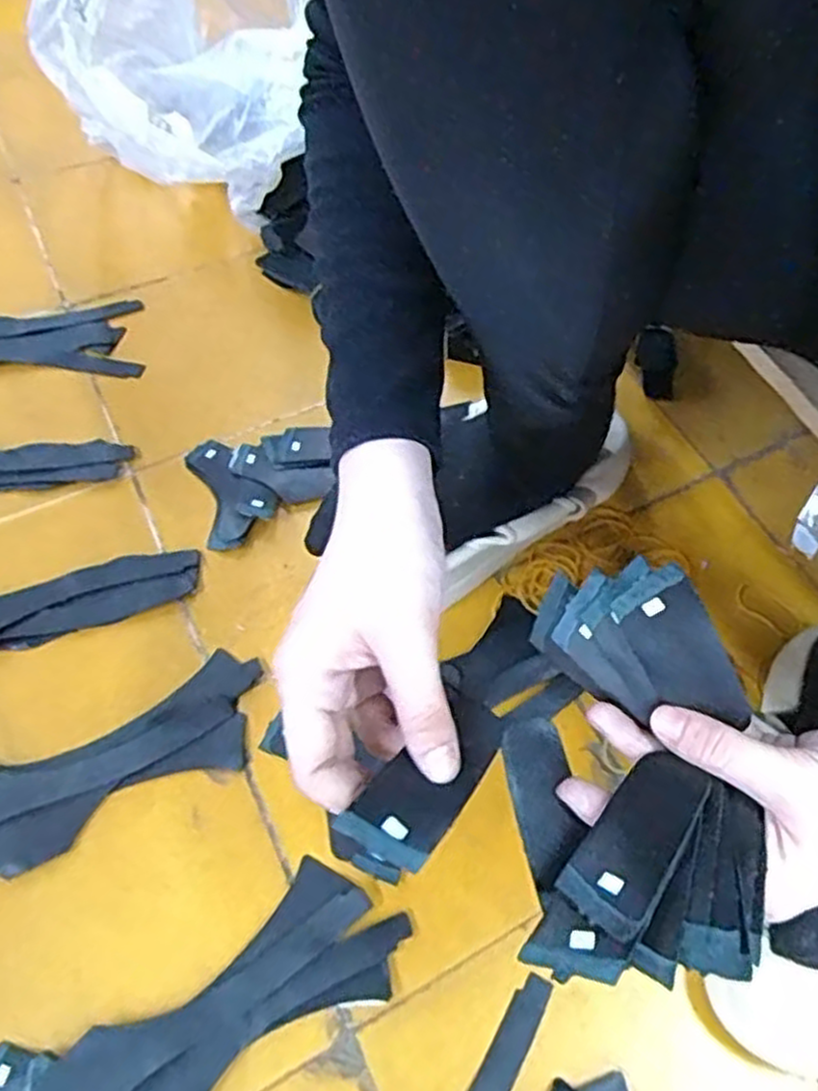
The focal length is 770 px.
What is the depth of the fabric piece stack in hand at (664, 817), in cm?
28.4
